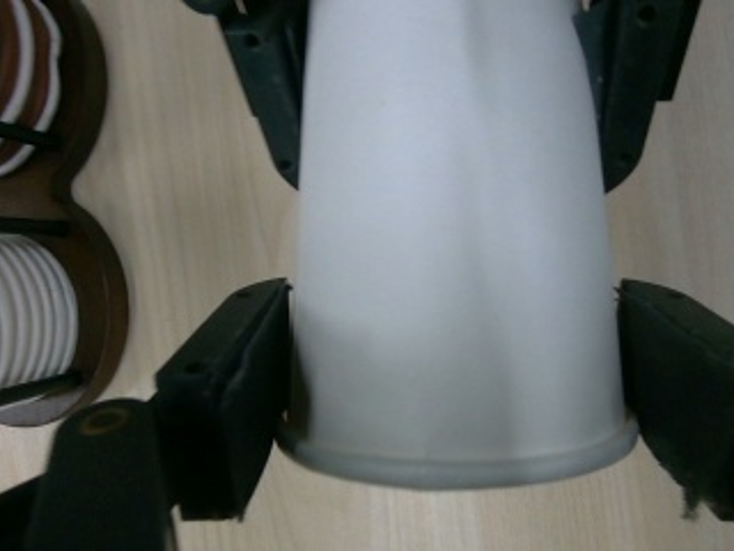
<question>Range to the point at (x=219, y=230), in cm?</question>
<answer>21.3 cm</answer>
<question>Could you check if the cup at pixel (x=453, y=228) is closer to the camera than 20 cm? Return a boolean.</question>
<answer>true</answer>
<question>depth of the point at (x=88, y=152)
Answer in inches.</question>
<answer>9.2 in</answer>
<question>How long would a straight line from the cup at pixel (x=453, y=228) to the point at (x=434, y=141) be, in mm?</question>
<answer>13 mm</answer>
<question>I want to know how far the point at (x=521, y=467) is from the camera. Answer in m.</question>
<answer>0.066 m</answer>
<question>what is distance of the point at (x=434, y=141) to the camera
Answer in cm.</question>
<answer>6.9 cm</answer>
